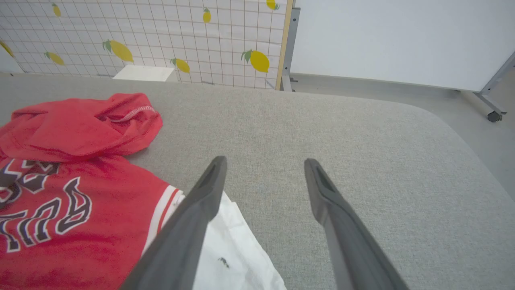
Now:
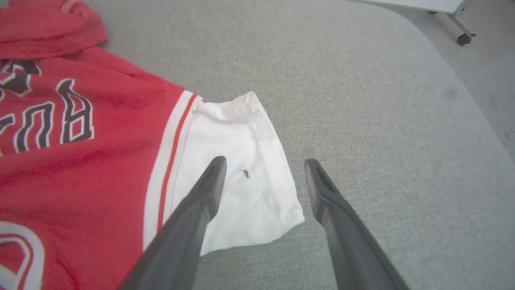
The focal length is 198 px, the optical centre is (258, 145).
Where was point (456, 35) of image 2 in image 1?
[486, 112]
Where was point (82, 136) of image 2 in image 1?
hidden
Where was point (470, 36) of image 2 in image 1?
[500, 114]
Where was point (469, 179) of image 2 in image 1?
out of view
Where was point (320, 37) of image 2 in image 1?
[361, 145]
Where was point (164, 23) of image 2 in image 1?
[232, 129]
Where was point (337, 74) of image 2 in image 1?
[381, 185]
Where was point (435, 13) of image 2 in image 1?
[461, 92]
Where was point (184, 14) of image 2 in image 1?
[247, 120]
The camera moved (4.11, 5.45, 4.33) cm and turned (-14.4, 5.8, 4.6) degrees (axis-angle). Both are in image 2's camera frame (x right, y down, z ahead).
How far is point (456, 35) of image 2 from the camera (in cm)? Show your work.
In image 1: (486, 112)
Lens distortion: too large to triangulate
Estimated depth ≈ 101.6 cm
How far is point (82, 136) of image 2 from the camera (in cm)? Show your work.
In image 1: hidden, so can't triangulate
Estimated depth ≈ 15.3 cm
